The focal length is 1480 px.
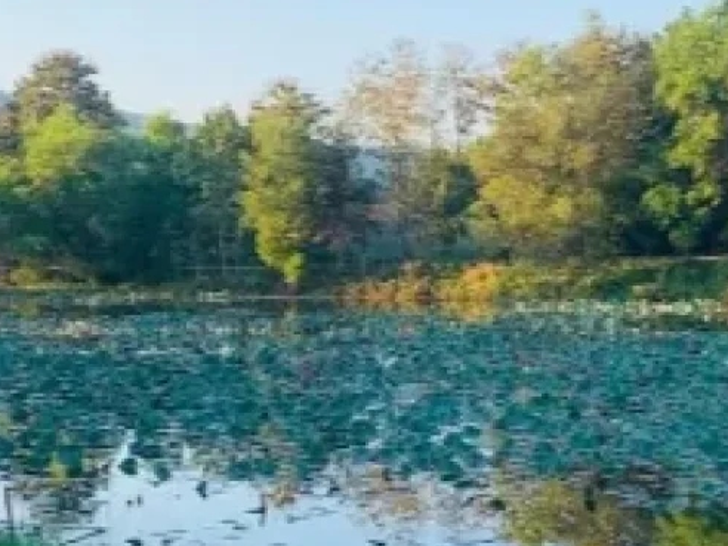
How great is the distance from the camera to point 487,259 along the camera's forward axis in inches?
1810

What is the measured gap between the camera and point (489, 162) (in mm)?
45220

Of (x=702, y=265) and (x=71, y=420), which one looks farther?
(x=702, y=265)

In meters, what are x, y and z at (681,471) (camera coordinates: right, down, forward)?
(2.47, 1.55, 11.48)

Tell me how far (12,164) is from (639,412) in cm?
3821

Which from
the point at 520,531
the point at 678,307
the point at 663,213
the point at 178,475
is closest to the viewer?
the point at 520,531

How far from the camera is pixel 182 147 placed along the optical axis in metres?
50.7

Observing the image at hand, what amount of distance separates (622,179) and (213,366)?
26.4m

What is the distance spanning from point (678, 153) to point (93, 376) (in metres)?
28.5

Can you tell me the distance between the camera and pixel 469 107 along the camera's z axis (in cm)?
5472

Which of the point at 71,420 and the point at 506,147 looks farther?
the point at 506,147

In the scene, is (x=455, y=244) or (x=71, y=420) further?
(x=455, y=244)

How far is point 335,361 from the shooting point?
68.5 feet

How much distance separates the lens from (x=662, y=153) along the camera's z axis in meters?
44.6

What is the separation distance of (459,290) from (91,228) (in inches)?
506

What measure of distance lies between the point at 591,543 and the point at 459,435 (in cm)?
403

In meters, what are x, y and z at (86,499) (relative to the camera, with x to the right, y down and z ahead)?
(-1.96, 1.60, 10.64)

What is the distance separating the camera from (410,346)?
76.9 feet

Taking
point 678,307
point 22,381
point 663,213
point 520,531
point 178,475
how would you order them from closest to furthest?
1. point 520,531
2. point 178,475
3. point 22,381
4. point 678,307
5. point 663,213

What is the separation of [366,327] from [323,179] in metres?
17.8

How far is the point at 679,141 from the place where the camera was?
44.1 meters

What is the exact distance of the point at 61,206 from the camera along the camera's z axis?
4808 centimetres

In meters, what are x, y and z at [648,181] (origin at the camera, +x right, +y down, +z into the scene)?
(8.51, -2.74, 43.91)
